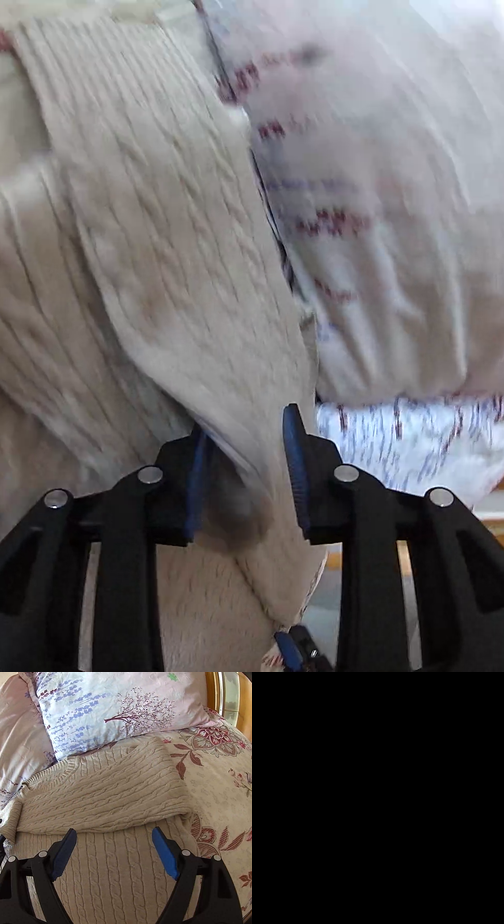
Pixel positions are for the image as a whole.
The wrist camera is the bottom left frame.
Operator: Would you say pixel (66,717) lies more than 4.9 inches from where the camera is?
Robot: yes
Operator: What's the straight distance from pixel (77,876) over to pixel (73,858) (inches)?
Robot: 1.1
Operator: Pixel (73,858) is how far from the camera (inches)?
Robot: 5.7
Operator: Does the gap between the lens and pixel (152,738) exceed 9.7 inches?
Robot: no
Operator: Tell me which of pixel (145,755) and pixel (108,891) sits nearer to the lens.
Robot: pixel (108,891)
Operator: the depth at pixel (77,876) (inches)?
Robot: 5.1
